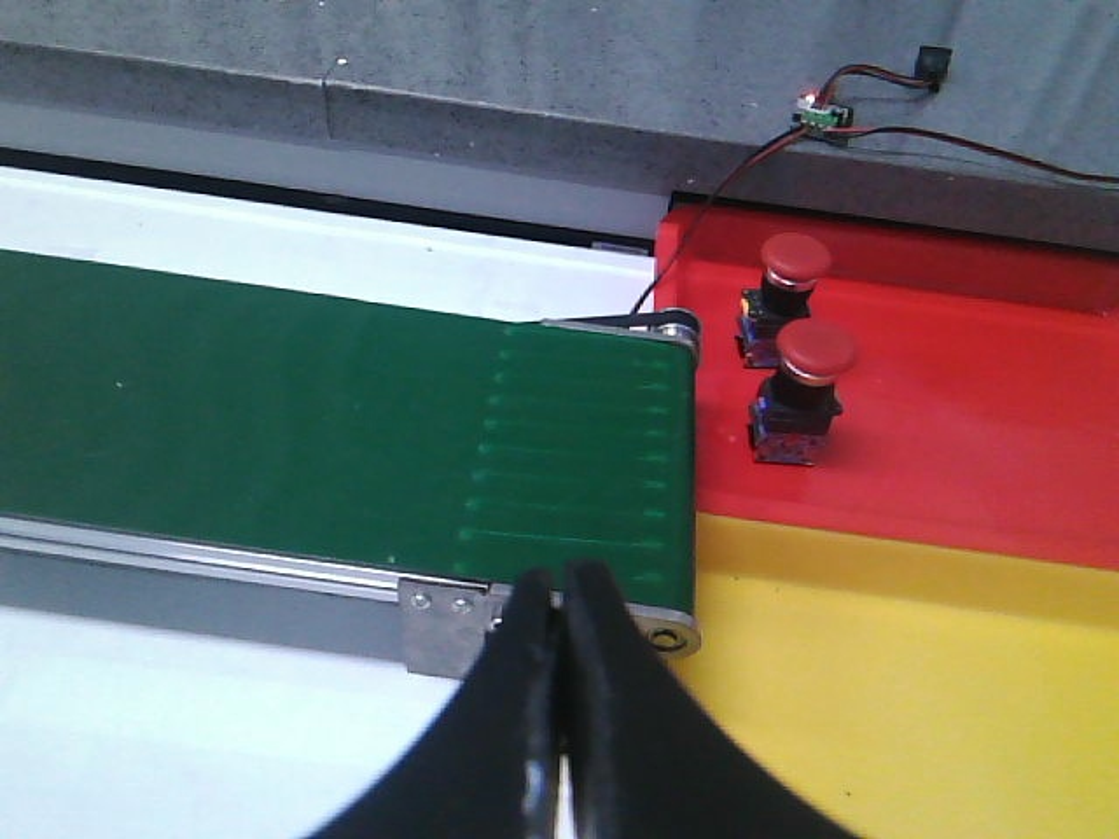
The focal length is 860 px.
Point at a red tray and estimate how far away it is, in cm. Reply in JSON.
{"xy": [976, 432], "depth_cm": 48.9}
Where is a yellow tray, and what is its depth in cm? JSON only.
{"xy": [927, 689], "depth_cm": 37.7}
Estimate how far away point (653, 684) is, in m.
0.084
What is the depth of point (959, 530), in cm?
40.2
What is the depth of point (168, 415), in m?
0.365
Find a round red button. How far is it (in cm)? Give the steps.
Pixel: (798, 257)
Endpoints: (761, 256), (829, 256)
Span in the image = 829 - 761 = 68 px
Real span ~ 3.6 cm
Distance from the camera = focal length * real span / span in the image = 860 * 3.6 / 68 = 45.5 cm
